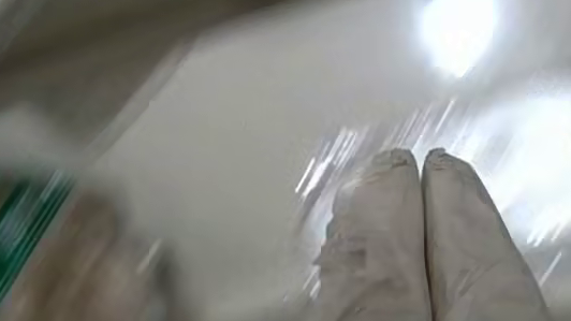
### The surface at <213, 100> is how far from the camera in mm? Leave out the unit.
605

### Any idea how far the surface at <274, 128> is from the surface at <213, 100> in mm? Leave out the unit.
58

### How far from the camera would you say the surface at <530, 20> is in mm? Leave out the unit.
553

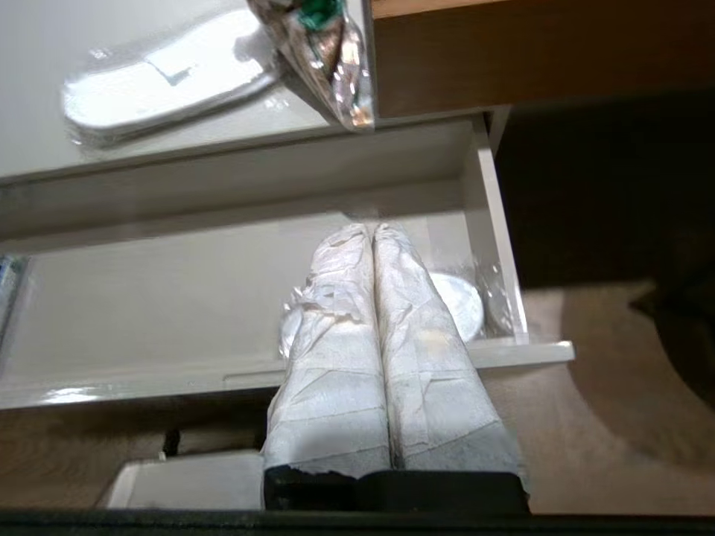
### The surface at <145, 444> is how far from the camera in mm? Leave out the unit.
1062

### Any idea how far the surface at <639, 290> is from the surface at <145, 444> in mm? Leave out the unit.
1141

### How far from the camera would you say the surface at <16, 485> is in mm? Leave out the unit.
1059

